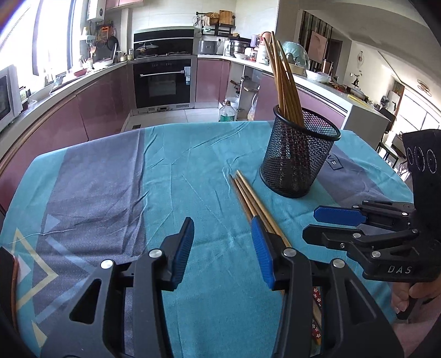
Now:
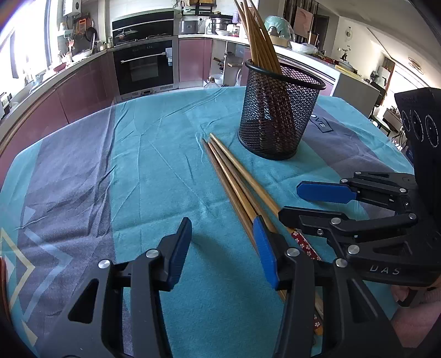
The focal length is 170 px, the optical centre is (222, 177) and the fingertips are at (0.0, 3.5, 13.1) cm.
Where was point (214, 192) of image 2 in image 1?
[240, 225]
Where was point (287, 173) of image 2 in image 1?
[301, 210]
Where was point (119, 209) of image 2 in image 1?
[154, 233]
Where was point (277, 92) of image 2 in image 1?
[299, 140]
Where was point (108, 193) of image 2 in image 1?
[142, 217]
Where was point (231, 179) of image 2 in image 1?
[254, 213]
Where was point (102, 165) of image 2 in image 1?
[134, 189]
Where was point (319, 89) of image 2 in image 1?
[335, 140]
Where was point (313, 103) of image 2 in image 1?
[328, 150]
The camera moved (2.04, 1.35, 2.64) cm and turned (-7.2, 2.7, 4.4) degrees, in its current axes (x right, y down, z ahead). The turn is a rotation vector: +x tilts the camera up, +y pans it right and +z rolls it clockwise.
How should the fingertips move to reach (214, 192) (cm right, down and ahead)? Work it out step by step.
Match in image 1: (240, 225)
Lens distortion: small
Without the rotation = (240, 225) rotated by (7.2, -2.7, -4.4) degrees = (234, 201)
Parallax in x = 234 - 214 = 20 px
Pixels from centre = 234 - 222 = 12 px
Depth = (focal length · move right - pixels from centre · move ahead) / parallax = (170 · 2.04 - 12 · 2.64) / 20 = (346.8 - 31.68) / 20 = 315.12 / 20 = 15.8 cm
Right of the camera = (x - centre x) · depth / focal length = (214 - 222) · 15.8 / 170 = -0.7 cm
Down from the camera = (y - centre y) · depth / focal length = (192 - 177) · 15.8 / 170 = 1.4 cm
From the fingertips = (right, down, depth) - fingertips = (-0.7, 1.4, 15.8) - (0.0, 3.5, 13.1) = (-0.7, -2.1, 2.7) cm
Between the fingers? no
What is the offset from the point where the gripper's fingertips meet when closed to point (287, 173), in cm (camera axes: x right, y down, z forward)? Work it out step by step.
Match in image 1: (301, 210)
Lens distortion: small
Without the rotation = (301, 210) rotated by (7.2, -2.7, -4.4) degrees = (292, 182)
Parallax in y = 182 - 173 = 9 px, too small to triangulate
Depth by eye ≈ 17.6 cm
Right of the camera ≈ 7.1 cm
Down from the camera ≈ -0.4 cm
From the fingertips = (right, down, depth) - fingertips = (7.1, -0.4, 17.6) - (0.0, 3.5, 13.1) = (7.1, -3.9, 4.5) cm
Between the fingers? no
